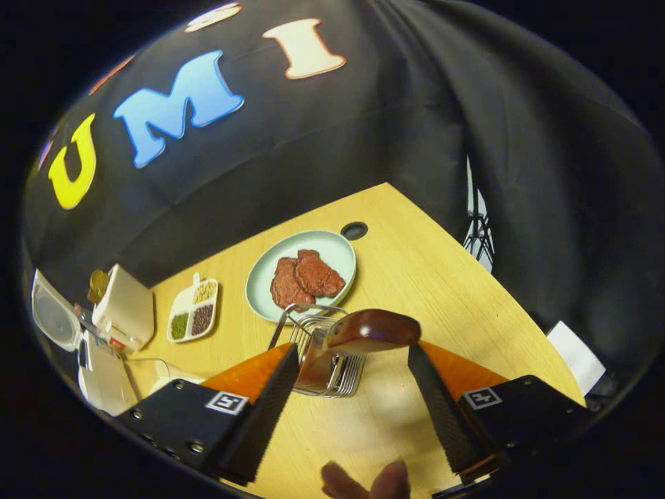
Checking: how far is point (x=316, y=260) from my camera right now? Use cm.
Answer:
Approx. 35.6 cm.
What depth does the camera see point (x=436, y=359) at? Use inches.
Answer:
Approx. 4.1 in.
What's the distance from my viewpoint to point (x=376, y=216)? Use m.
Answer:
Approx. 0.425 m.
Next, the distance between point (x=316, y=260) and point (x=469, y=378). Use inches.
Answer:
Approx. 11.8 in.
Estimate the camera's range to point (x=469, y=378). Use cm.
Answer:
Approx. 7.6 cm.
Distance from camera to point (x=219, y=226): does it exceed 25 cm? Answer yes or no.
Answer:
Yes.
